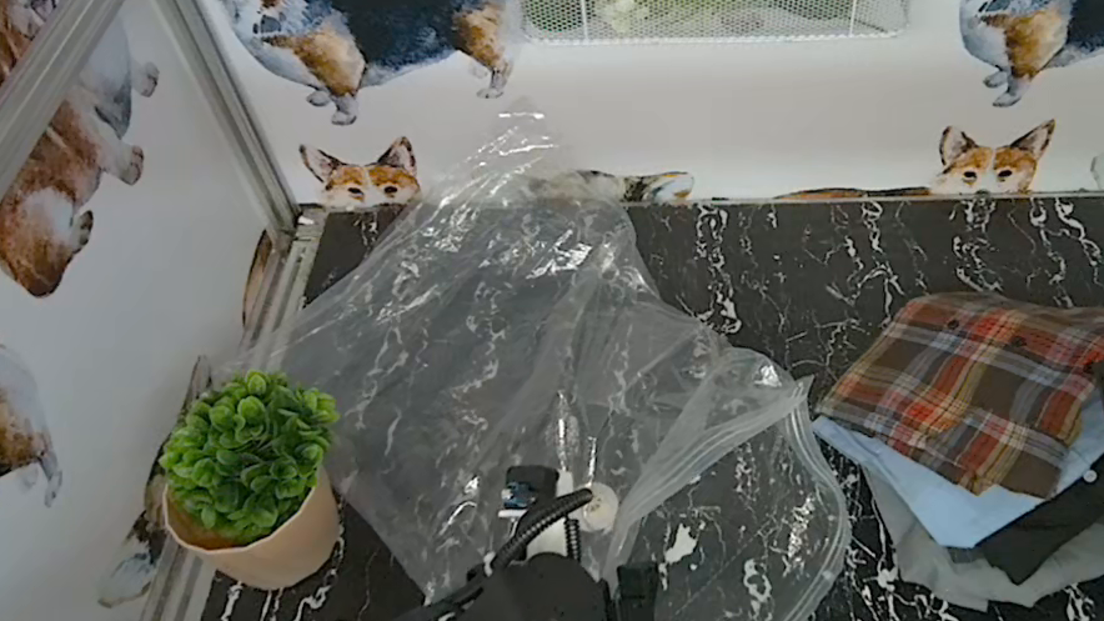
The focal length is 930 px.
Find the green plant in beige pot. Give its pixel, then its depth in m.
(250, 494), 0.825 m
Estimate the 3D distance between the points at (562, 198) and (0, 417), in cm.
67.9
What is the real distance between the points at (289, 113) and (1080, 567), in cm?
101.8
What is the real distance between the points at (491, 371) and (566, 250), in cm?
17.5
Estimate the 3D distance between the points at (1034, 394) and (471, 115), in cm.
71.7
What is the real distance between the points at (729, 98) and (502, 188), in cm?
30.2
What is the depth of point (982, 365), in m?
0.90
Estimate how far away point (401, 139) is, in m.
1.20
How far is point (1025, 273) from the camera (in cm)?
116.6
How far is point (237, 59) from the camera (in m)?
1.09
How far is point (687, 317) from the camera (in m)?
1.12
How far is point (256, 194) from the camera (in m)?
1.21
